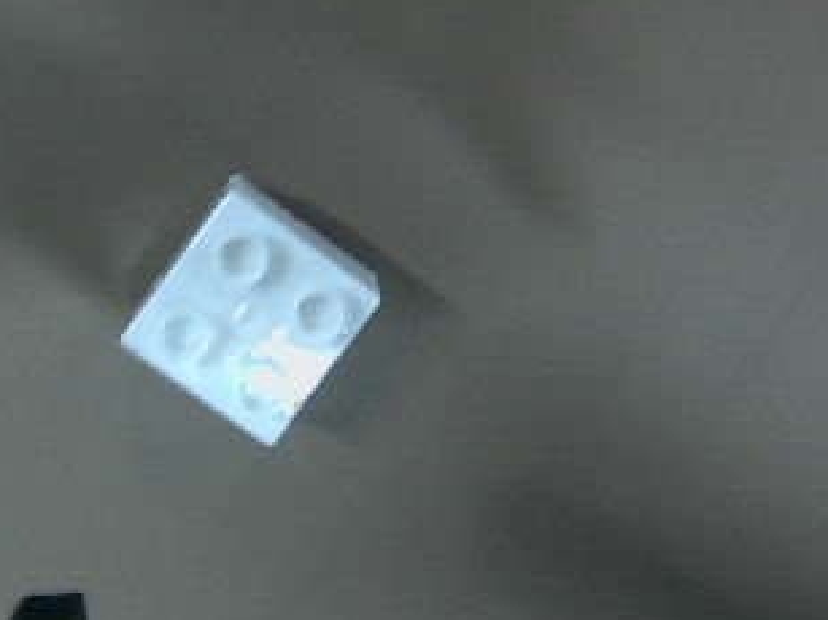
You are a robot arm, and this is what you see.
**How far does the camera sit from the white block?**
8.4 inches

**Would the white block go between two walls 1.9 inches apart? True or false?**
true

